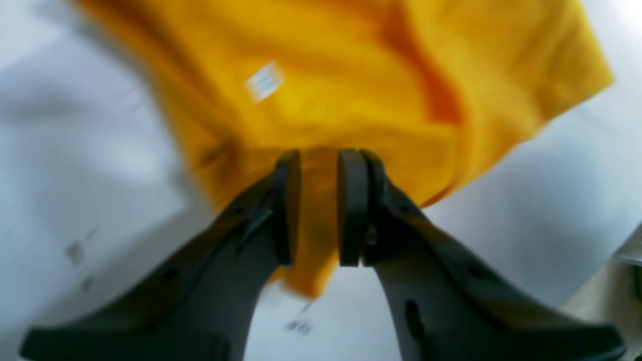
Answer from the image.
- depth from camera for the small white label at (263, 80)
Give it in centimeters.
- approximately 13.6 centimeters
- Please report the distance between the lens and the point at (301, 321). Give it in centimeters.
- approximately 15.7 centimeters
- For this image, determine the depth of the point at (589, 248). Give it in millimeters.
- approximately 198 millimeters
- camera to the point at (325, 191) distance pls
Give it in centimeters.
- approximately 13.9 centimeters
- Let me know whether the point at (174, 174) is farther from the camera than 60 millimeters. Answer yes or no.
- yes
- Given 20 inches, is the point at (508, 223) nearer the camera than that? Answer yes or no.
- yes
